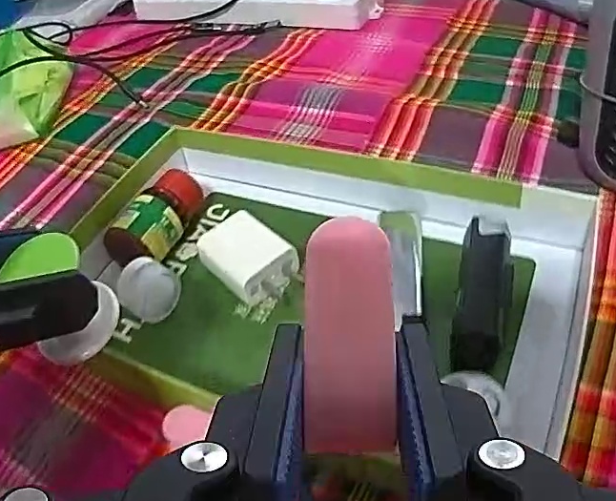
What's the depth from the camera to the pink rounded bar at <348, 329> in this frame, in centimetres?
11.2 cm
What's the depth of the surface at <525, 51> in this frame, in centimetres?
41.7 cm
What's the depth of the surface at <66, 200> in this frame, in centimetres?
35.9 cm
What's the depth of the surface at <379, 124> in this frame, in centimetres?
36.1 cm
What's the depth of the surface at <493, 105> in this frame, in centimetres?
36.3 cm
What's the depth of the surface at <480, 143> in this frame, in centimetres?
33.5 cm
